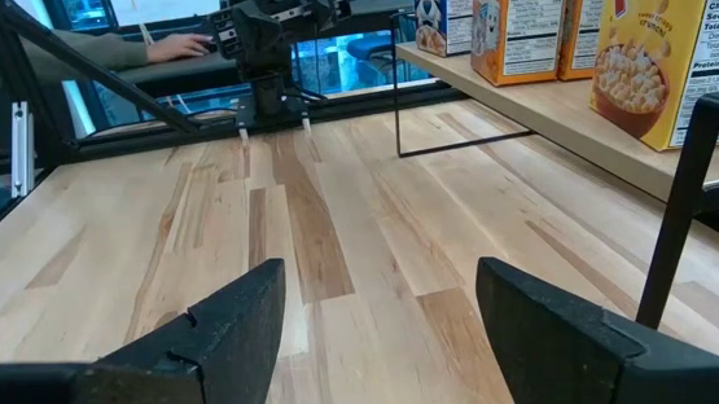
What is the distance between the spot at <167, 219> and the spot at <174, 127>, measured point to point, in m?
0.272 metres.
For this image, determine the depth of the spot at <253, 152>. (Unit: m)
0.645 metres.
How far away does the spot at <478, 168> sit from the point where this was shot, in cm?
52.6 centimetres.
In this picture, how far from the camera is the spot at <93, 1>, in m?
3.107 metres.
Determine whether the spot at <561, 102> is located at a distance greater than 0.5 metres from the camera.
Nope.
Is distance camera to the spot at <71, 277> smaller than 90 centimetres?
Yep.
